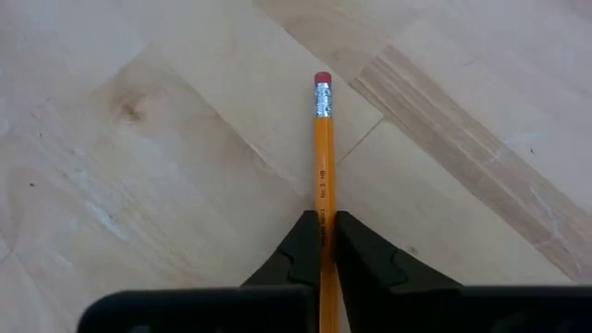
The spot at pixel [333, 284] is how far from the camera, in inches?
3.7 inches.
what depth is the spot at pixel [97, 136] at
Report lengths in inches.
4.3 inches.
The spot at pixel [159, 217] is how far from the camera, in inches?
4.0 inches.
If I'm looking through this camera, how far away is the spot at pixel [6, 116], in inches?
4.4 inches.
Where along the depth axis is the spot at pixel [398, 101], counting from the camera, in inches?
4.3 inches.
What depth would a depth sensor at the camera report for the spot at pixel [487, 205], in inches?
3.9 inches.
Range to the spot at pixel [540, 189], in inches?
4.0 inches.
